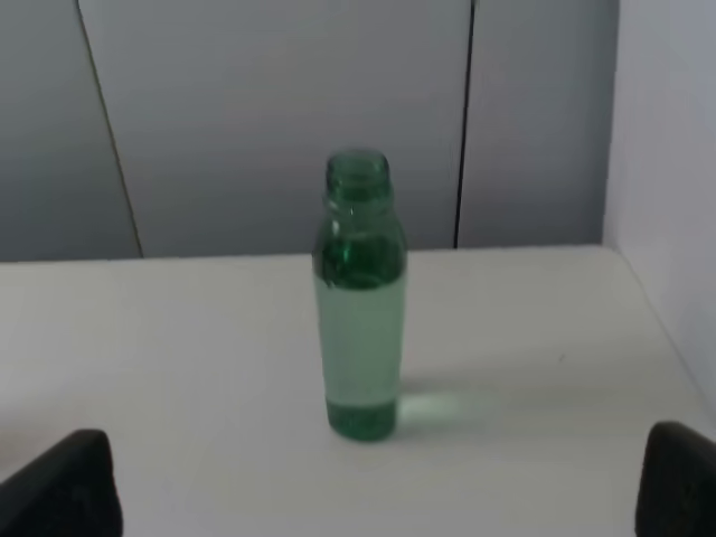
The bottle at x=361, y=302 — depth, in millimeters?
Somewhere near 459 millimeters.
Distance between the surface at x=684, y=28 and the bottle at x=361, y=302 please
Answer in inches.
Approximately 15.2 inches.
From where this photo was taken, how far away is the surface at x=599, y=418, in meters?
The surface at x=599, y=418 sits about 0.570 meters away.
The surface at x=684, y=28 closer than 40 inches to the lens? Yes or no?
yes
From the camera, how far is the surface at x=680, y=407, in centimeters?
About 58.4 centimeters.
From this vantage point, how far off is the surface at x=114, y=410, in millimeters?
The surface at x=114, y=410 sits about 570 millimeters away.
